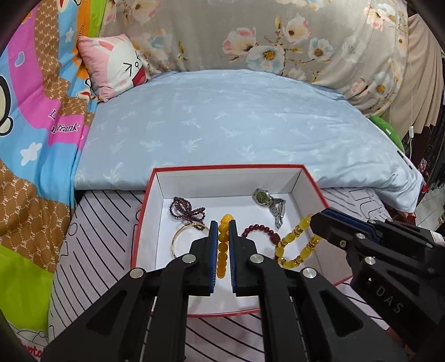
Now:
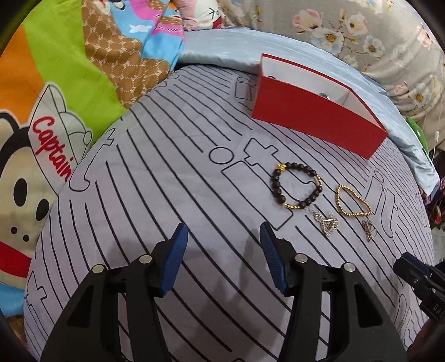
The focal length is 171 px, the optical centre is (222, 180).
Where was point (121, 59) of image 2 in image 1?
[22, 218]
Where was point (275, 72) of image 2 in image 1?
[179, 188]
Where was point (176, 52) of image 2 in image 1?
[69, 181]
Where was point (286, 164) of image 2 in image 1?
out of view
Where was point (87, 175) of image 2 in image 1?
out of view
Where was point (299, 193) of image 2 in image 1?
out of view
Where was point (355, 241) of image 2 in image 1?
out of view
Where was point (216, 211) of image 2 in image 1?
out of view
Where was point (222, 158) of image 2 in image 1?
out of view
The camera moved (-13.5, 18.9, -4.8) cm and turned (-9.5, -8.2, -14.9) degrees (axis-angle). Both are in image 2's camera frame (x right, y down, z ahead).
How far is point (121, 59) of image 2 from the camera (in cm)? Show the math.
In image 1: (22, 218)
Lens distortion: too large to triangulate
Depth: about 22.8 cm
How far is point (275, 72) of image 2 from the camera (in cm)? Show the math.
In image 1: (179, 188)
Lens distortion: too large to triangulate
Depth: about 30.1 cm
